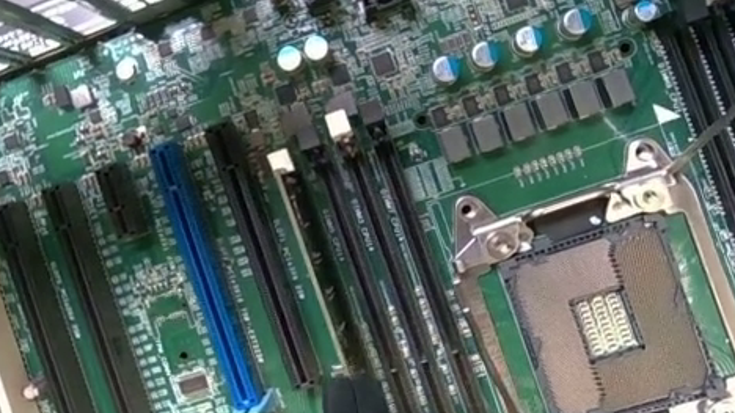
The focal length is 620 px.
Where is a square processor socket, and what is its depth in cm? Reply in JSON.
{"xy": [605, 317], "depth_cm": 19.4}
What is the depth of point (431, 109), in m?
0.201
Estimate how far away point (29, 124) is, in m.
0.220
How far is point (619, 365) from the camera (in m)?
0.191
